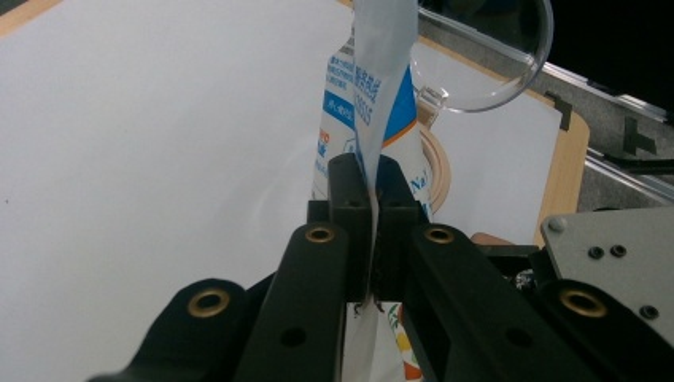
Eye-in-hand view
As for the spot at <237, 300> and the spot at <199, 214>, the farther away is the spot at <199, 214>.
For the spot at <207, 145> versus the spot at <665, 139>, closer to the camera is the spot at <207, 145>.
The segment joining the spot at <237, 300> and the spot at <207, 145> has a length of 25.7 cm.
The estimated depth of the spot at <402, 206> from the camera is 8.6 cm.
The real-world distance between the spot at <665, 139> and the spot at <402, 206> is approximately 171.9 cm.
